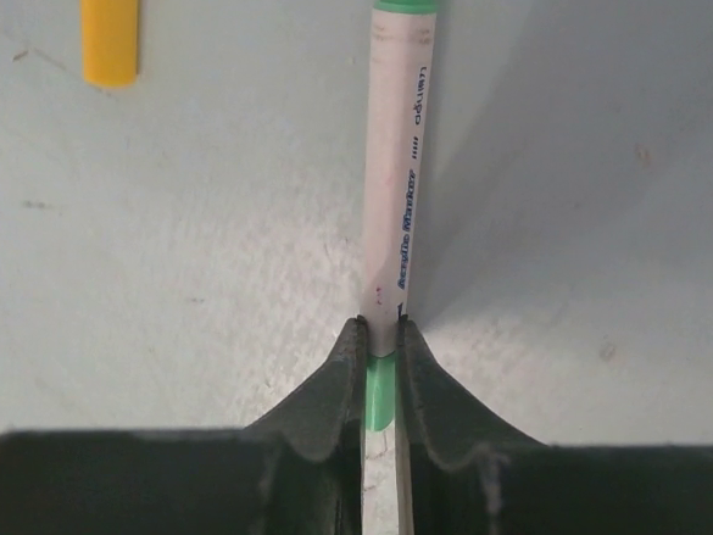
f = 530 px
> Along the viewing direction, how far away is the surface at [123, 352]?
200 millimetres
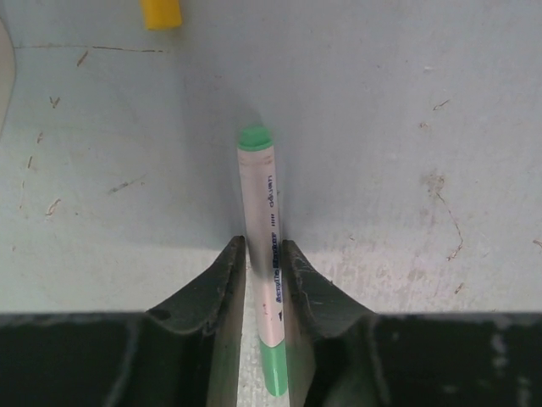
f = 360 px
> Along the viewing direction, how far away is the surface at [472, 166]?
140 millimetres
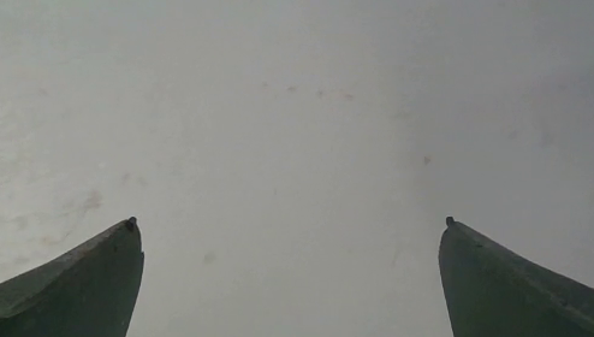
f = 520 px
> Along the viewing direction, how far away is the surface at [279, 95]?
284 millimetres
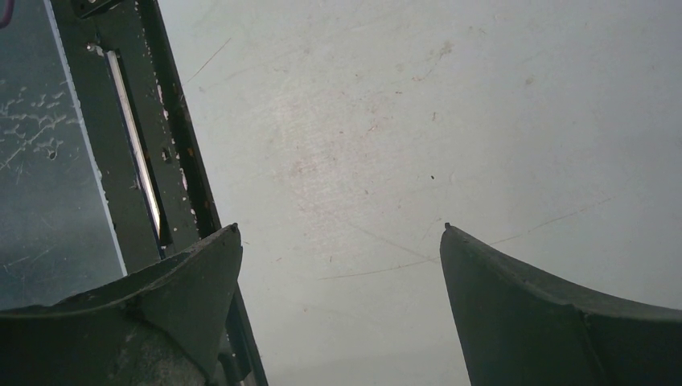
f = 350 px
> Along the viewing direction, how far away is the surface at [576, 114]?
267 millimetres
